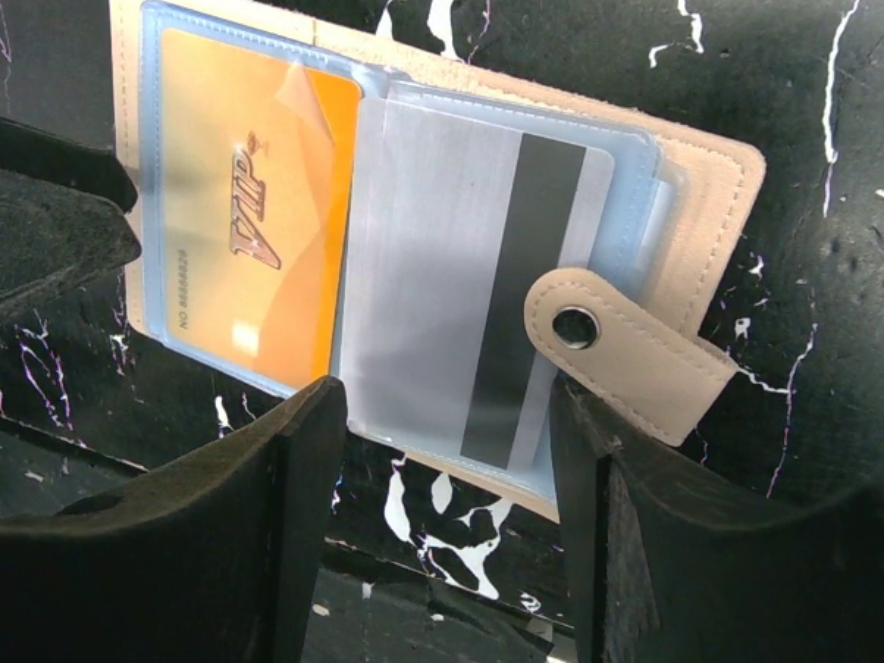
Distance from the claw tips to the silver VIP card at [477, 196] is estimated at 5 cm.
